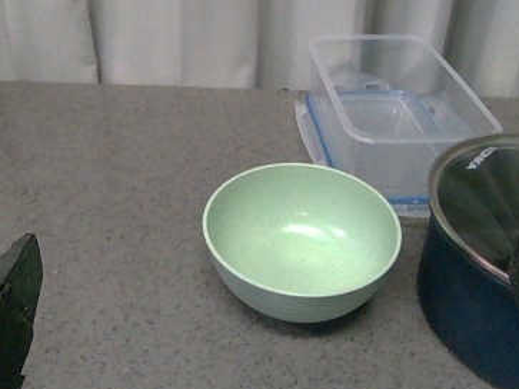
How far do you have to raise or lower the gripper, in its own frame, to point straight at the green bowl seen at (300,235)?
23.5 cm down
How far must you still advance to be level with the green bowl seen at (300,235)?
27.0 cm
